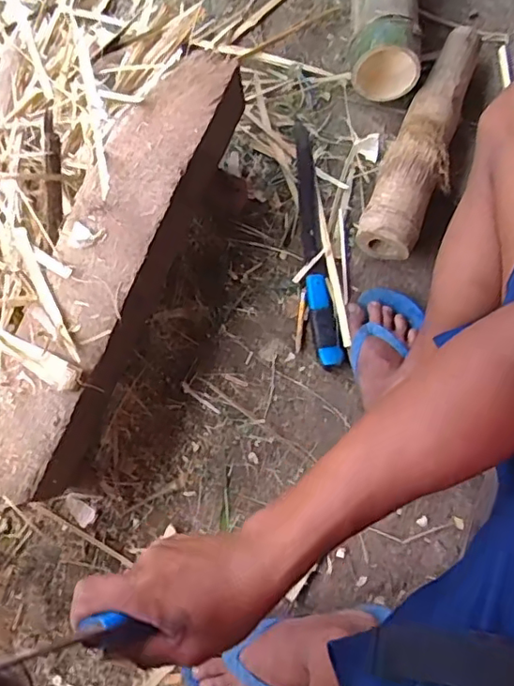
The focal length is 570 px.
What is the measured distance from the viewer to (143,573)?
0.356 m

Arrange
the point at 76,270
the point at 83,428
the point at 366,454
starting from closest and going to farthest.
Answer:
the point at 366,454, the point at 76,270, the point at 83,428

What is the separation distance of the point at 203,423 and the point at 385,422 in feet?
1.377

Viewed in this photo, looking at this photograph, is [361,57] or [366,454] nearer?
[366,454]

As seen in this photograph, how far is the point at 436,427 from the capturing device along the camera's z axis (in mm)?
374

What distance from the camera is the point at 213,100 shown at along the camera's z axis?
2.294 ft

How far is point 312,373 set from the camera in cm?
80.2

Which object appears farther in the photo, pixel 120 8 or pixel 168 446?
pixel 120 8

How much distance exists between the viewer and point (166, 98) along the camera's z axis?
701 mm

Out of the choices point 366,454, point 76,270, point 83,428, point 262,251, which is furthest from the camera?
point 262,251

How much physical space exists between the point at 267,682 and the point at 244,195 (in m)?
0.599

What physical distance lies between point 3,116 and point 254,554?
71.7cm

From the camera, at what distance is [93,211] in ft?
2.179

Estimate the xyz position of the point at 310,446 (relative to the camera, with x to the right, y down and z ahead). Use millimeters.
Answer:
(71, 139, 779)

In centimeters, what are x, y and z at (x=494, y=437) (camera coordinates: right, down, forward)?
(15.2, 6.1, 37.4)

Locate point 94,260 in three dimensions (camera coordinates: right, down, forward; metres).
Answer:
(-0.189, -0.095, 0.653)

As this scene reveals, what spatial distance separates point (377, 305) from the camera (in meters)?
0.809

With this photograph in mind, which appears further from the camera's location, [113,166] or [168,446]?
[168,446]

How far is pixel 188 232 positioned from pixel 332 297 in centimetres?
22.7

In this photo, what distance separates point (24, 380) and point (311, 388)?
1.227ft

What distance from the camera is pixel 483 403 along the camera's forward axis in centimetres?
36.7

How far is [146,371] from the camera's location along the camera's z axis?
77.4cm

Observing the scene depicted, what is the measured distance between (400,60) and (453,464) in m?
0.709
